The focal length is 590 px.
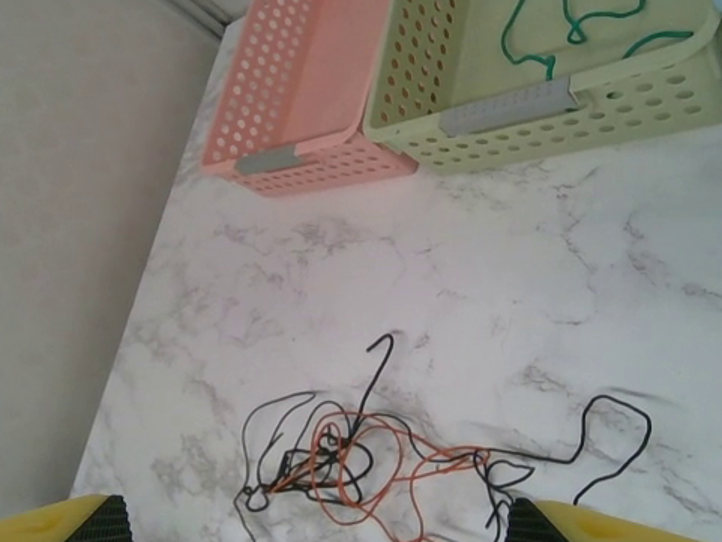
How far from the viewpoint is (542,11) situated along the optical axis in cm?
45.4

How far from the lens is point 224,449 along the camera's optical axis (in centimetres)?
52.1

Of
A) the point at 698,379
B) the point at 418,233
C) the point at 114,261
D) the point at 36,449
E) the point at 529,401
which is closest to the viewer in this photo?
the point at 698,379

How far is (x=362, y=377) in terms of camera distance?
44.6cm

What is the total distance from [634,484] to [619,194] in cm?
16.7

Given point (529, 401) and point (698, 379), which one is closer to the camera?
point (698, 379)

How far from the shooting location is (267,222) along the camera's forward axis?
0.602m

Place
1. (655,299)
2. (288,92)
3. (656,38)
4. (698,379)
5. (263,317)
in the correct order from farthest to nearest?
(288,92)
(263,317)
(656,38)
(655,299)
(698,379)

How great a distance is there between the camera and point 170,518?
53.7 centimetres

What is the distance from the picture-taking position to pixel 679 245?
33.6 cm

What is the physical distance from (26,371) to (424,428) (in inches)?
21.47

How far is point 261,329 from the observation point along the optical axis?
54.7 cm

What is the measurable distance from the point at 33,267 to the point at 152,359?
0.203 metres

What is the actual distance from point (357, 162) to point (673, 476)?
0.998ft

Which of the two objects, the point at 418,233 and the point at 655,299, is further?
the point at 418,233

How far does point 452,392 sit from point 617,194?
15.8 centimetres

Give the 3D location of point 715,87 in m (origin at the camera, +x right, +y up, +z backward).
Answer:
(0.177, 0.091, -0.313)

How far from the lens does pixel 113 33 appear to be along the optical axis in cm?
79.0

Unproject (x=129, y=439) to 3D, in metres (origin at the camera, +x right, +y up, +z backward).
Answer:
(-0.257, -0.187, -0.632)

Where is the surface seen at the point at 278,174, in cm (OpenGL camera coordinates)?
(-7.4, 8.5, -52.9)

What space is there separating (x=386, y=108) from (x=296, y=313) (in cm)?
19.4

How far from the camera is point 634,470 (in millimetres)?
307

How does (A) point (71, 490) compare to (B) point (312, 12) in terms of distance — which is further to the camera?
(A) point (71, 490)
